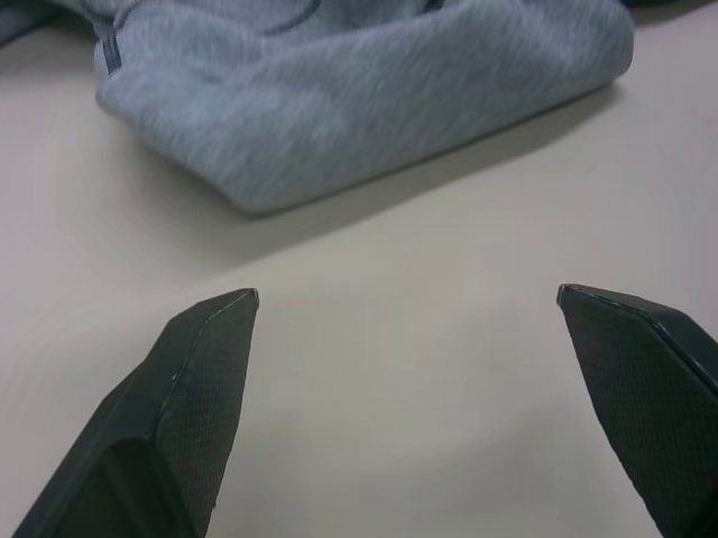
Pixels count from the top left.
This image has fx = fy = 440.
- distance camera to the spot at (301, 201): 16.7 centimetres.
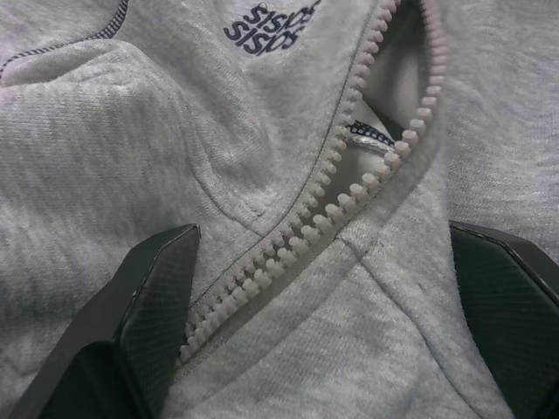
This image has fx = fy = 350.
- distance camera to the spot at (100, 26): 11.4 centimetres.
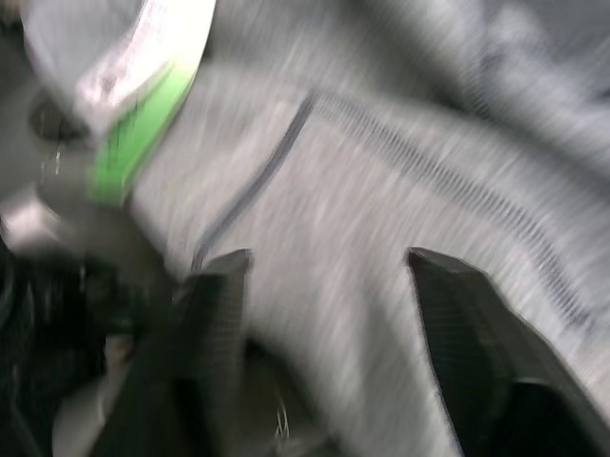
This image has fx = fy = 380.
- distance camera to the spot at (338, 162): 15.5 centimetres.
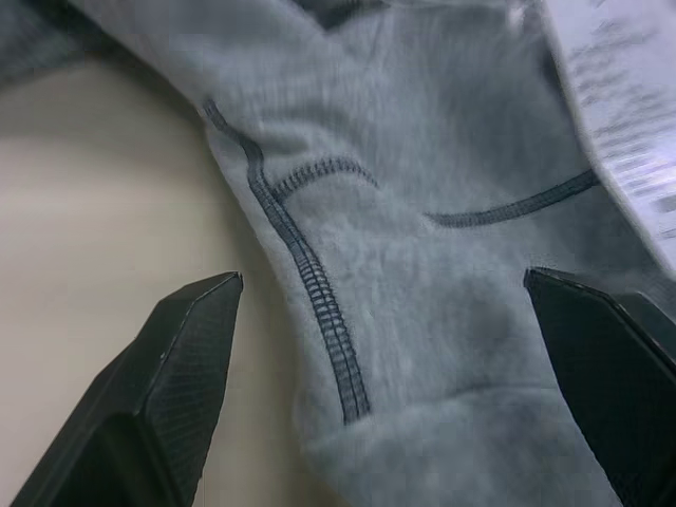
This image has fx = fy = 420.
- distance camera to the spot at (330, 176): 11.3 centimetres.
